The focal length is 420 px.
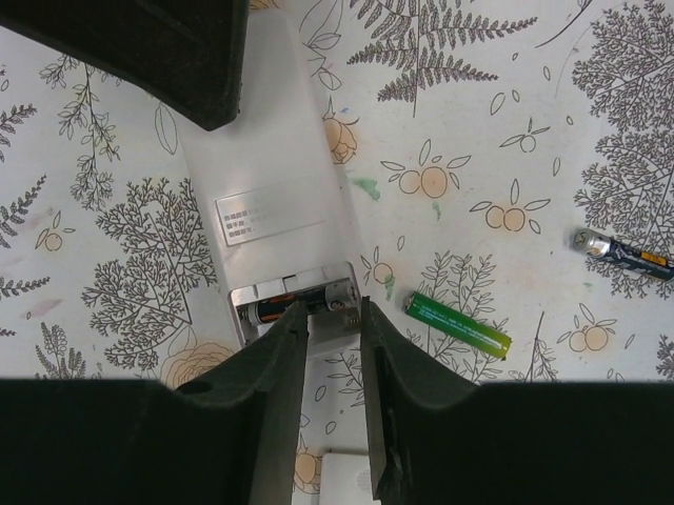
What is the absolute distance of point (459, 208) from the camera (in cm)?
17.0

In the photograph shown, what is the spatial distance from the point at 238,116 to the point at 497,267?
11.9 cm

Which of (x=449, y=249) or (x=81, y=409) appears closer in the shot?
(x=81, y=409)

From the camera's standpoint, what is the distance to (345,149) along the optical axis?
170 mm

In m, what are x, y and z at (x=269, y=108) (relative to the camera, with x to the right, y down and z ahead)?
(-0.025, -0.054, 0.151)

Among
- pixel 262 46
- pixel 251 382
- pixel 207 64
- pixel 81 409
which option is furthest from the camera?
pixel 262 46

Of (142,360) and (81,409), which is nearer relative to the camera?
(81,409)

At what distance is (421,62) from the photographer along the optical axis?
0.551 ft

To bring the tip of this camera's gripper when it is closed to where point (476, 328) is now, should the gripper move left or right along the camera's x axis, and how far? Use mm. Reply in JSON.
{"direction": "right", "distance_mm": 56}

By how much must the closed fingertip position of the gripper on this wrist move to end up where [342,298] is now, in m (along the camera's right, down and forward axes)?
(0.003, -0.004, 0.006)

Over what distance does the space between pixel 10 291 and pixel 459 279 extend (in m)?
0.19

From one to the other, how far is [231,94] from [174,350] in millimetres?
109

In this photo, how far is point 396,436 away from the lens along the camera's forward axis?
0.06m

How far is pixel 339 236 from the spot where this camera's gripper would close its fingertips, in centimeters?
2.8

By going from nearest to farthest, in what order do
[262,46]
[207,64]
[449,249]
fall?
[207,64] → [262,46] → [449,249]

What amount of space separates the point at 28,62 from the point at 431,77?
16.7 cm

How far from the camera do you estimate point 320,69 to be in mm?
169

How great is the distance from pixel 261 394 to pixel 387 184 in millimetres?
119

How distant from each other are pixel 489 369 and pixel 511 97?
11.3 cm

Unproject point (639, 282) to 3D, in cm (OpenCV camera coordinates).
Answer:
(12.6, 1.1, 17.0)

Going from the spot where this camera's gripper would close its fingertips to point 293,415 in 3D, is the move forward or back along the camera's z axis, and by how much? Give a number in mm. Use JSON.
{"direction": "back", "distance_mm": 44}

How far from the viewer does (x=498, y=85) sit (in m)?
0.17

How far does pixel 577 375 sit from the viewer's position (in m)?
0.17

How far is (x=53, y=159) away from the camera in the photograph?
0.564 feet

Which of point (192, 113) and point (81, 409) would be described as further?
point (192, 113)

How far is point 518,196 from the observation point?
170 mm

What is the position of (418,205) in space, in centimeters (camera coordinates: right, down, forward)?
(3.3, -2.1, 17.0)
